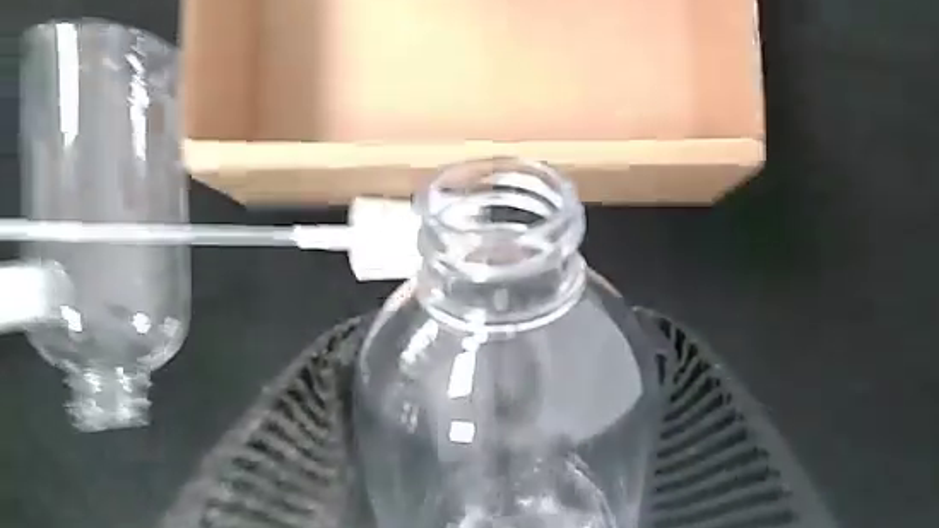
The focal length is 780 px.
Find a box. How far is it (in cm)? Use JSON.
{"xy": [385, 33], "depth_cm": 26.6}
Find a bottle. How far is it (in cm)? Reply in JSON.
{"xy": [484, 434], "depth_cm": 10.1}
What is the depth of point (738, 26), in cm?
22.5
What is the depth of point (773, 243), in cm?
26.2
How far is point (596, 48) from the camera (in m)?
0.268
